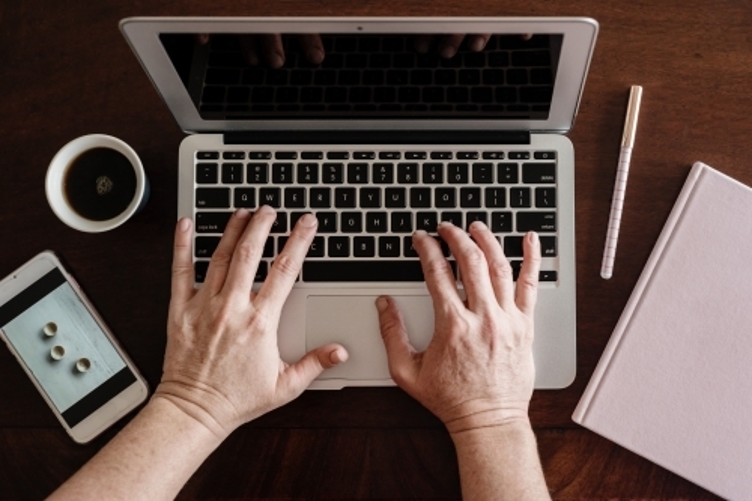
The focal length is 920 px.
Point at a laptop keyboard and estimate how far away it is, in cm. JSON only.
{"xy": [378, 203], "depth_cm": 67.1}
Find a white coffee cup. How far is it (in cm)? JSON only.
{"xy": [65, 164], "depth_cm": 66.3}
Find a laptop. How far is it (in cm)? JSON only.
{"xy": [378, 158], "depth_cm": 67.5}
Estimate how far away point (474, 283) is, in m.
0.65
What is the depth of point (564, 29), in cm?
57.3
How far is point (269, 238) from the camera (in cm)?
67.2
